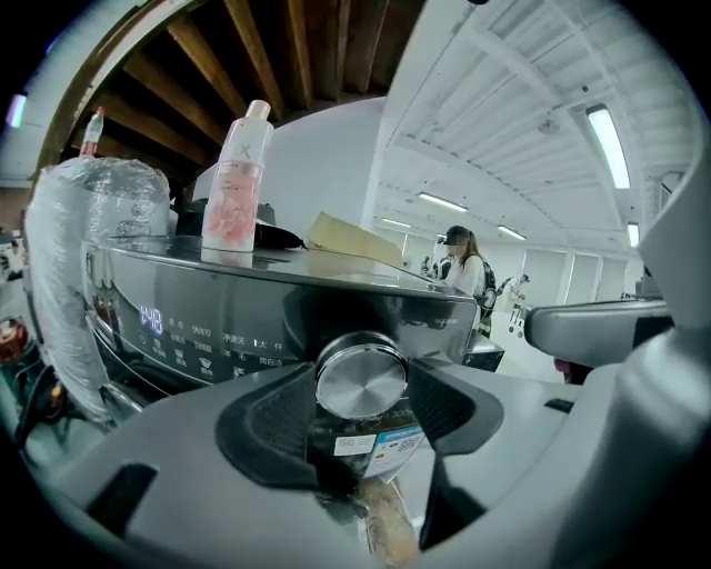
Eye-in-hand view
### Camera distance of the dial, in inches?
4.3 in.

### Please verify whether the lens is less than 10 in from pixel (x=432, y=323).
Yes.

